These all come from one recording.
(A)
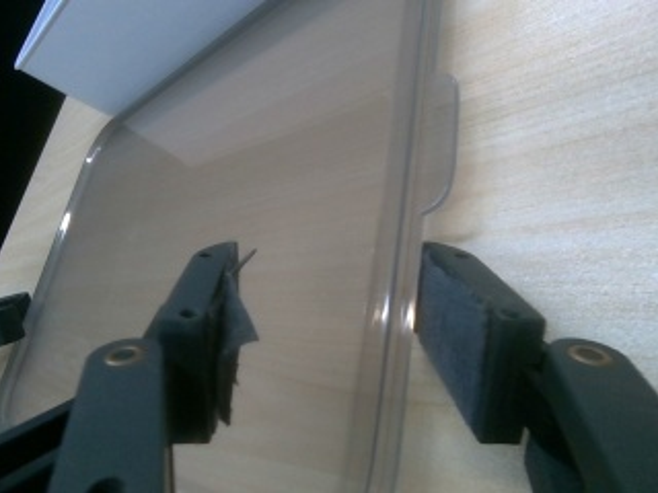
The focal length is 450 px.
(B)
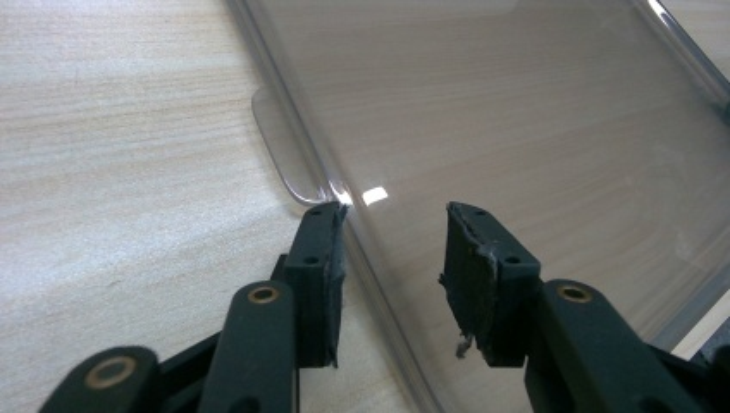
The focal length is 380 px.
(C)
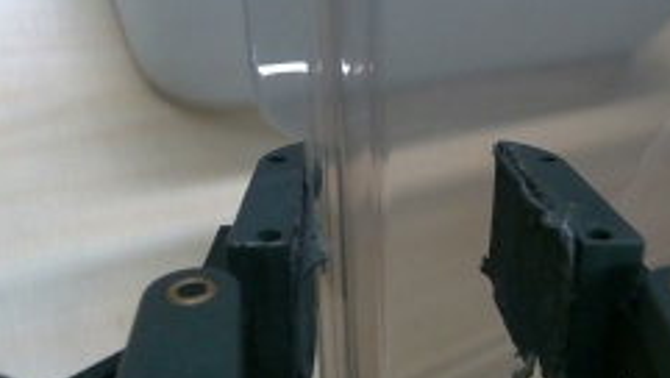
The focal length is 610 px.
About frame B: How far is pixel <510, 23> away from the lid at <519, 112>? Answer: 2.6 inches
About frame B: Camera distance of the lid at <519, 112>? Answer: 6.9 inches
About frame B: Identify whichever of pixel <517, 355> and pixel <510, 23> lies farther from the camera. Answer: pixel <510, 23>
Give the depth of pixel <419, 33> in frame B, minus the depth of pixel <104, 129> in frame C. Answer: -1.5 inches
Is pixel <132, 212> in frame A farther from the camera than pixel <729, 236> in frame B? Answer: yes
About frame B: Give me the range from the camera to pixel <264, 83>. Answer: 4.5 inches
